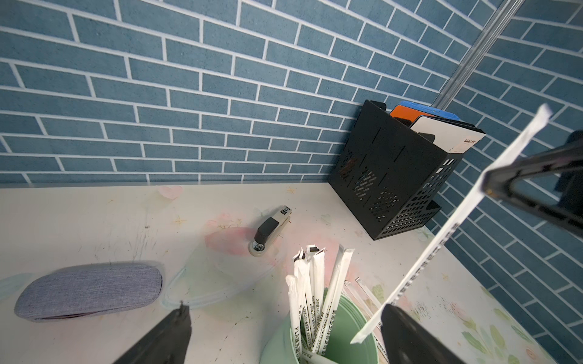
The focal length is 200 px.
To aim the arm at the mint-green cup, jog it 72 millimeters to the right and 154 millimeters down.
The mint-green cup appears at a camera distance of 244 millimeters.
Right now, the grey pouch is 357 millimeters from the gripper tips.
